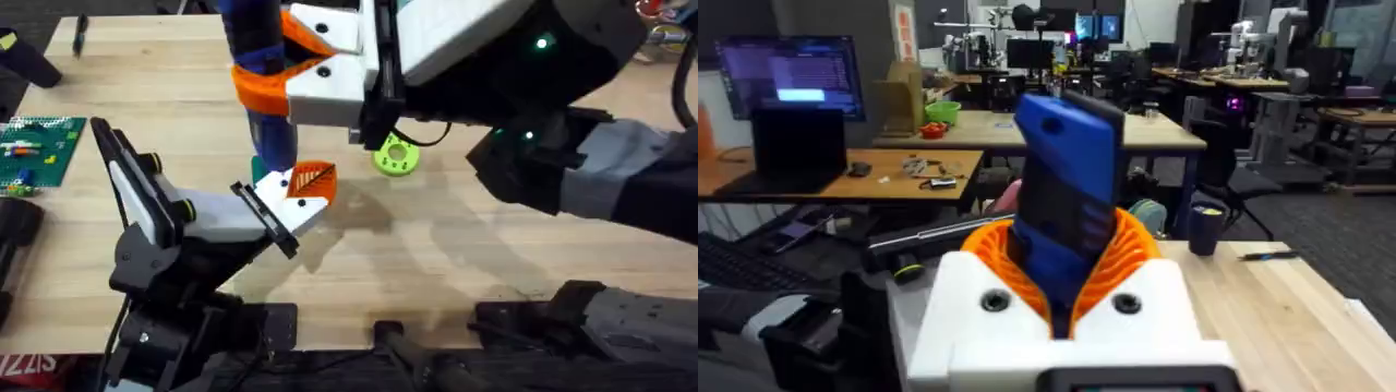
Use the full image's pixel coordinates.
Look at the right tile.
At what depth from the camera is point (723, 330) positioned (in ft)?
1.159

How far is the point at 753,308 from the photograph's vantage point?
14.12 inches

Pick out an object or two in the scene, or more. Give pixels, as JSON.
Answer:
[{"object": "blue screwdriver", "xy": [1063, 212]}]
